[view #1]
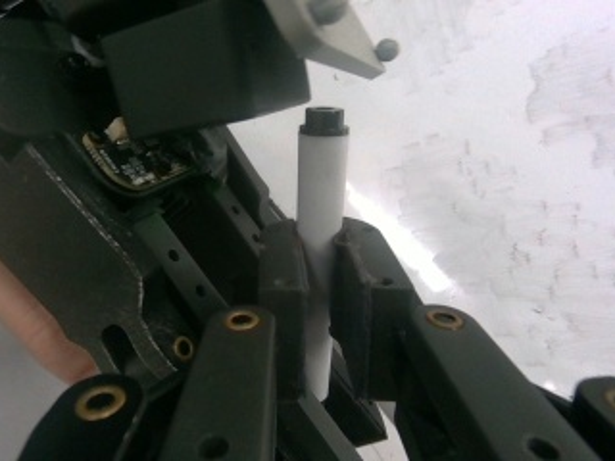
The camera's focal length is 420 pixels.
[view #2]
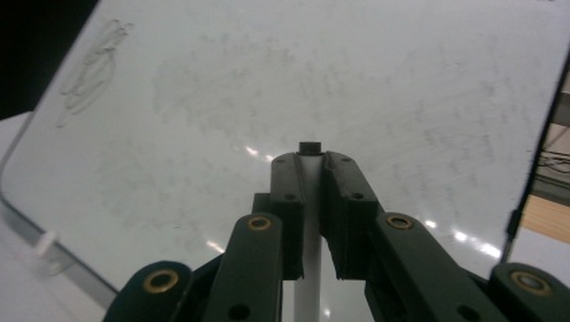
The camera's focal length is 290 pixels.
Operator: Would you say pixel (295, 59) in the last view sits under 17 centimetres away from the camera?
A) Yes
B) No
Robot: B
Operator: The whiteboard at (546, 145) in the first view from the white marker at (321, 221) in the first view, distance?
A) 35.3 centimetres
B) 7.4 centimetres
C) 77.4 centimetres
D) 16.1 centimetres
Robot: D
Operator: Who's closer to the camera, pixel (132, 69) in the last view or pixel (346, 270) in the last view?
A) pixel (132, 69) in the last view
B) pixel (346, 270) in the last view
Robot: B
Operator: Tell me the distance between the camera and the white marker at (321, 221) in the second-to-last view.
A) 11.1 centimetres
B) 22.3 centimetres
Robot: A
